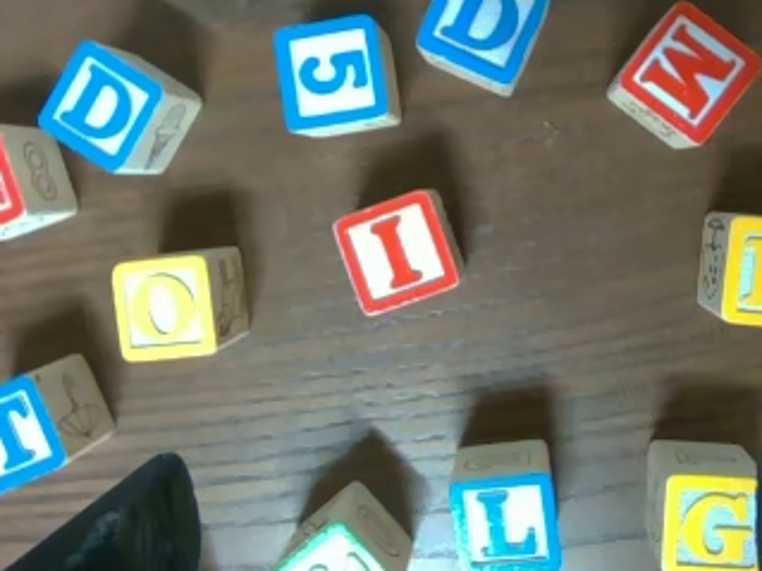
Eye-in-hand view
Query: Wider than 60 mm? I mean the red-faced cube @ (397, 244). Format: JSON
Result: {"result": false}
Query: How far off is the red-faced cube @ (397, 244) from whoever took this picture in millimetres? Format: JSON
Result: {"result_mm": 224}
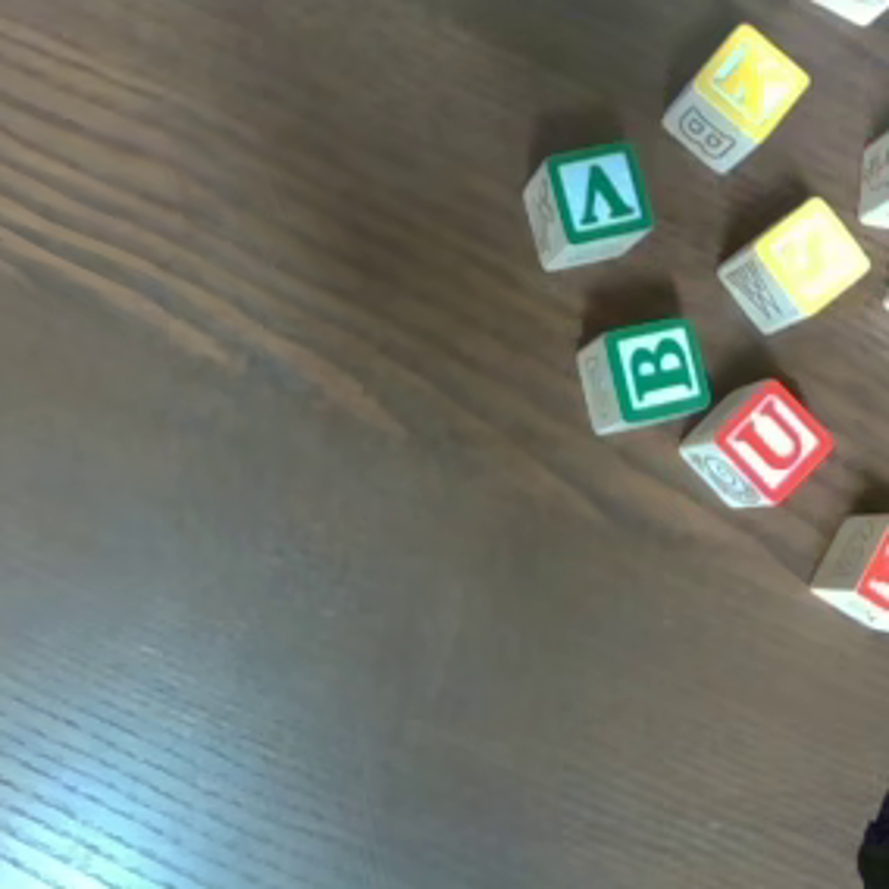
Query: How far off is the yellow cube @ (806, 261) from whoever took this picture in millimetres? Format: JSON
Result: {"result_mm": 329}
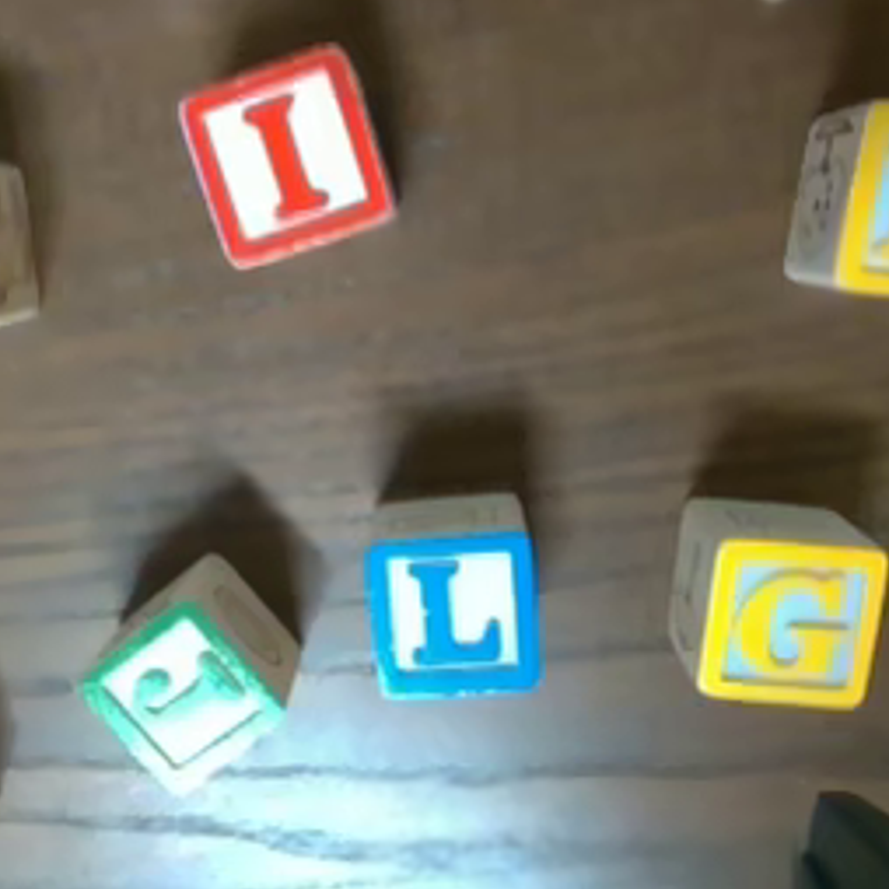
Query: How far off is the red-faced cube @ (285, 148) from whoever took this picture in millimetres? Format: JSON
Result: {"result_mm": 191}
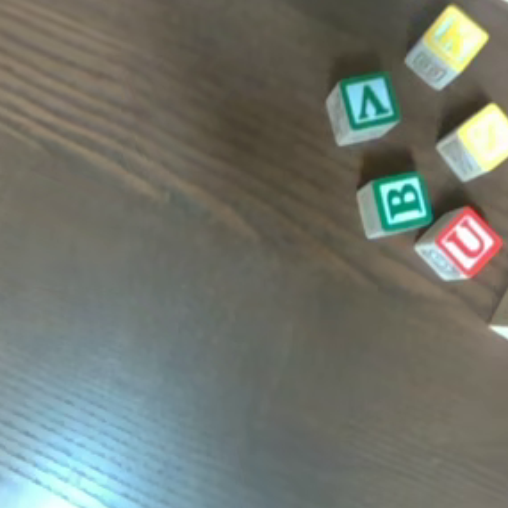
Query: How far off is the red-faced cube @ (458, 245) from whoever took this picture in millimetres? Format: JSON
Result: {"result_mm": 324}
